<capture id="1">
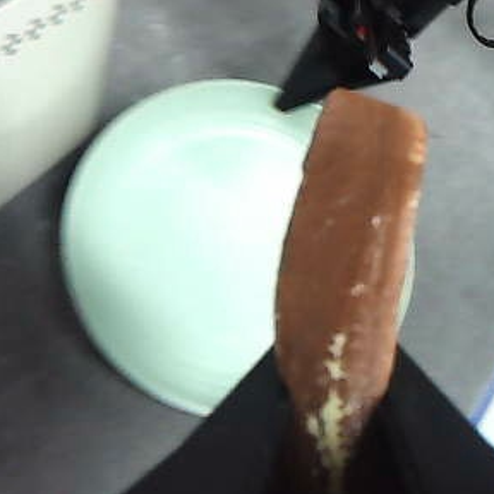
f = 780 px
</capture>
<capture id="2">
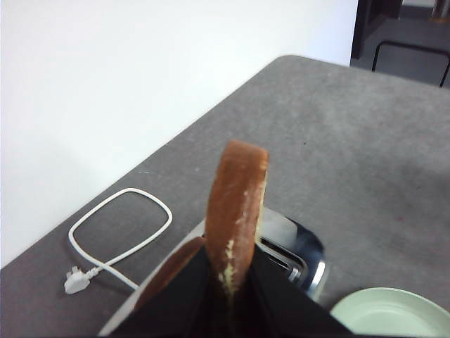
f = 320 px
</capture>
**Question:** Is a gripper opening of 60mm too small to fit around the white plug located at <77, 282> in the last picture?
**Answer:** no

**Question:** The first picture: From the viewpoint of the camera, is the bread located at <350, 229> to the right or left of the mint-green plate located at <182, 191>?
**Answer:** right

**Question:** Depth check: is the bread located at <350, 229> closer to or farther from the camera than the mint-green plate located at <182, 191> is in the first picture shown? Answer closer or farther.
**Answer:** closer

